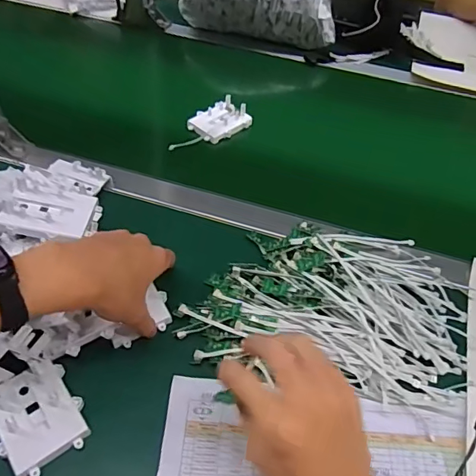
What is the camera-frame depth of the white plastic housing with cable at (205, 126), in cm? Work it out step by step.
Opposite edges: (168, 149), (246, 107)
True span across the view ≈ 13.4 cm
Span in pixels = sqrt((246 - 168)^2 + (149 - 107)^2) = 89 px
Focal length ≈ 470 px
Distance from the camera = focal length * true span / span in pixels = 470 * 13.4 / 89 = 70.8 cm
